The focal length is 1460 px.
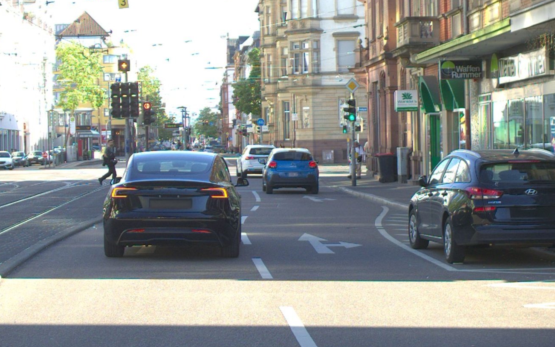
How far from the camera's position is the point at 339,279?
17106mm

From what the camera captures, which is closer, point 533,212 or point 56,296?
point 56,296

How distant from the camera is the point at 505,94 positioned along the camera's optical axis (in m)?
36.7

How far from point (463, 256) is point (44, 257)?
18.4ft

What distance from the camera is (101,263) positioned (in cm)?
1905

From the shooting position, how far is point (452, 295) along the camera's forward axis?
15369 mm

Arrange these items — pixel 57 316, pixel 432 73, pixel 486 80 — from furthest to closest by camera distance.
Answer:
1. pixel 432 73
2. pixel 486 80
3. pixel 57 316

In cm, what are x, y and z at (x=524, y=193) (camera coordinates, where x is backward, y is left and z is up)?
(-1826, -308, -25)

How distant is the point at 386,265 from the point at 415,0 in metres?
36.4

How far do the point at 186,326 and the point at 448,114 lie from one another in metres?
35.6

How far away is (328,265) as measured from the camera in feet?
61.8

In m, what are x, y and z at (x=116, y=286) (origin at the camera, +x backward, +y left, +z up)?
(-15.93, 1.76, -1.22)

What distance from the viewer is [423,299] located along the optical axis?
15.0 metres

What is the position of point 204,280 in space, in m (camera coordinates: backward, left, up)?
(-16.73, 0.84, -1.21)

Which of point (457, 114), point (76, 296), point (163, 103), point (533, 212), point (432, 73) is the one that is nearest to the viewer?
point (76, 296)

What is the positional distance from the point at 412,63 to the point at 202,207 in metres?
29.9

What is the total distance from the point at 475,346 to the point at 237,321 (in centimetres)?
230

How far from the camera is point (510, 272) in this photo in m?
18.1

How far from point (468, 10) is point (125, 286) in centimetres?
2791

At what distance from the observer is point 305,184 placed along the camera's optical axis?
46579mm

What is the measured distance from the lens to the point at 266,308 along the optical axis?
13911mm

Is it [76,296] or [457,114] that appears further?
[457,114]

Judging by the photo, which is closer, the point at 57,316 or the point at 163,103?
the point at 57,316
